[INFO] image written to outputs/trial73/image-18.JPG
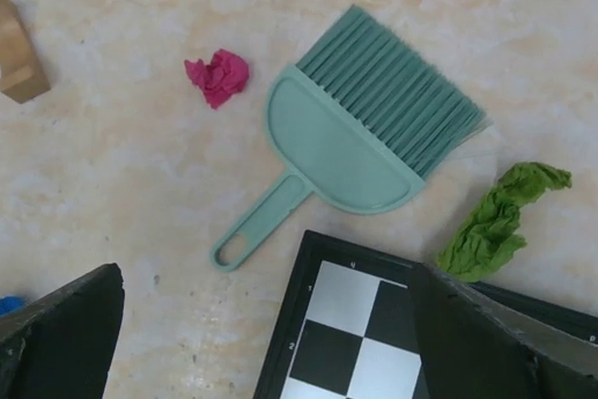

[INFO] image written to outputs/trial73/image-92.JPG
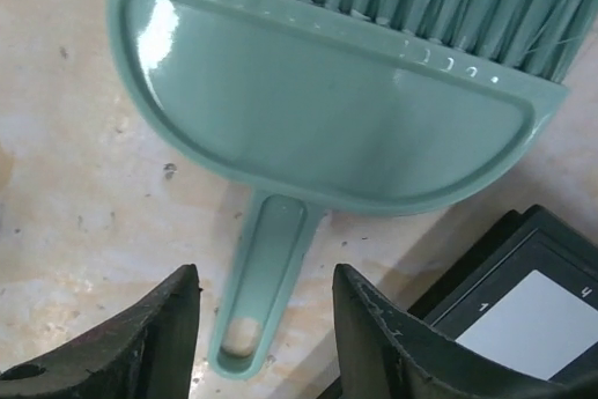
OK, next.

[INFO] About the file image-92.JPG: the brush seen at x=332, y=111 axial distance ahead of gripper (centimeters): 3.2
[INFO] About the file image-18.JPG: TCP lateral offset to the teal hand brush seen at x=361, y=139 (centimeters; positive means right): 5.8
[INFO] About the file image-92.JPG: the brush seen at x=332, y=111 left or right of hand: right
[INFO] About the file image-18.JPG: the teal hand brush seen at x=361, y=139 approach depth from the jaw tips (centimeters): 16.3
